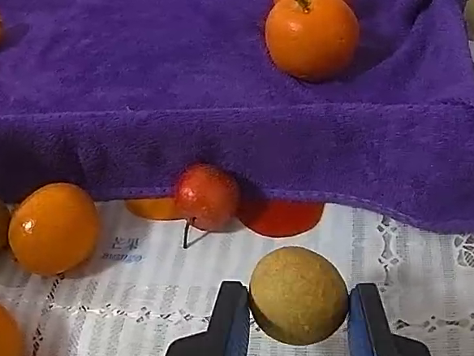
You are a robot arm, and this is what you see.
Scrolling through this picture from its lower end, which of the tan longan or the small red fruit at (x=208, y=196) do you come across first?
the tan longan

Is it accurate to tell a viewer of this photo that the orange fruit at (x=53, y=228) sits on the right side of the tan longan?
no

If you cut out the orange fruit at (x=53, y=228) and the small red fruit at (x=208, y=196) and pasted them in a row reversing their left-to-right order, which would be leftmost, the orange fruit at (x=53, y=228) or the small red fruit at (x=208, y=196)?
the small red fruit

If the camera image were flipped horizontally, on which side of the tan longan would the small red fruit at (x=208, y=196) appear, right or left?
right

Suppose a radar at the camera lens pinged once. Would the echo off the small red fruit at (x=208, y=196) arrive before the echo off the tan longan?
no

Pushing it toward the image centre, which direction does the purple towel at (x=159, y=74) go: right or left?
right

